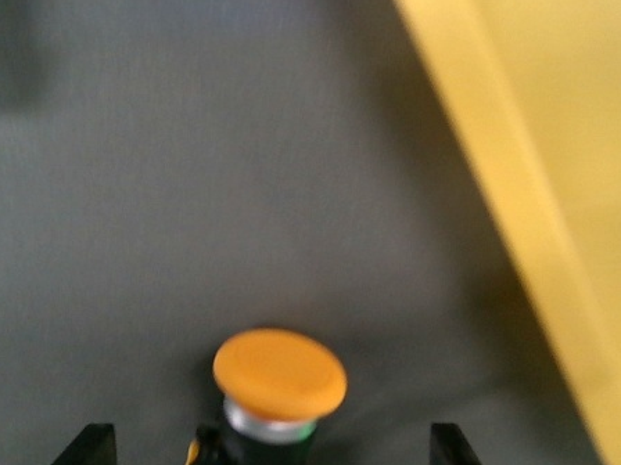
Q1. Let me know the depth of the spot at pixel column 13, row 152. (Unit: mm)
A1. 149 mm

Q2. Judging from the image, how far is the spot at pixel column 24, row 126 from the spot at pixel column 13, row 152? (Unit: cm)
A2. 0.8 cm

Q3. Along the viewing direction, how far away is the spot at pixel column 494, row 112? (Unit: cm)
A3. 13.1 cm

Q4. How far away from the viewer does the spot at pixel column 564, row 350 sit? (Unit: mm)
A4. 153 mm

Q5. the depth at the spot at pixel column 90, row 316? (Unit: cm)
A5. 16.3 cm

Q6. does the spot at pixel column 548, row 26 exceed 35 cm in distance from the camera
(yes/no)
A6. no

